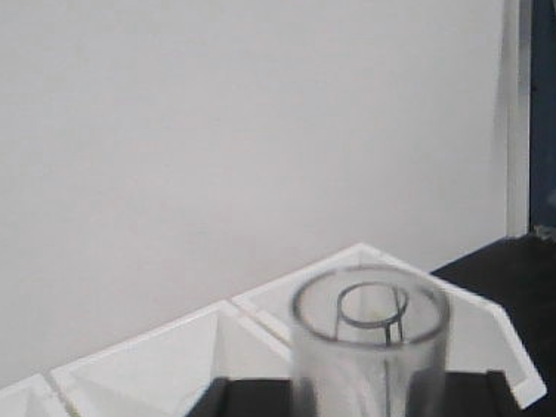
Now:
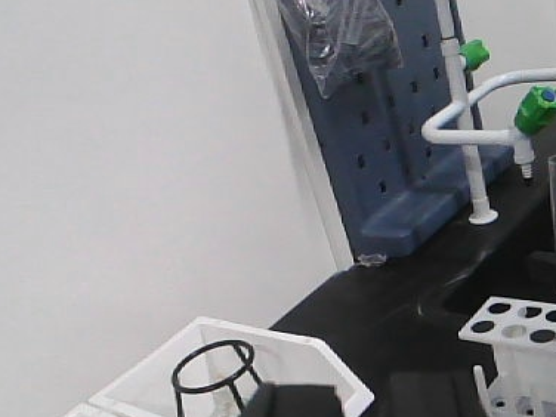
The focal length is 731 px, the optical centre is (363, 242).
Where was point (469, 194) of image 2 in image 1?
out of view
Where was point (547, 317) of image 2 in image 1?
out of view
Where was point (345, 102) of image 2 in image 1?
out of view
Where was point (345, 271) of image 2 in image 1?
[515, 238]
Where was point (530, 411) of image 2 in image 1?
out of view
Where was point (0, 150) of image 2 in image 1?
[206, 2]
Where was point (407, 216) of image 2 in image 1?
out of view
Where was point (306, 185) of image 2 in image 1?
[502, 131]
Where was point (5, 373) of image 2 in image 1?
[152, 245]
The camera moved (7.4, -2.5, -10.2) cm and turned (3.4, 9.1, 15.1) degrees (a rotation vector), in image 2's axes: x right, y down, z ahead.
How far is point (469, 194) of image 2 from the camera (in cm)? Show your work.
In image 1: out of view, so can't triangulate
Depth ≈ 114.5 cm
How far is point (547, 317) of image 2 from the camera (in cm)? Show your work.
In image 1: out of view, so can't triangulate
Depth ≈ 66.1 cm
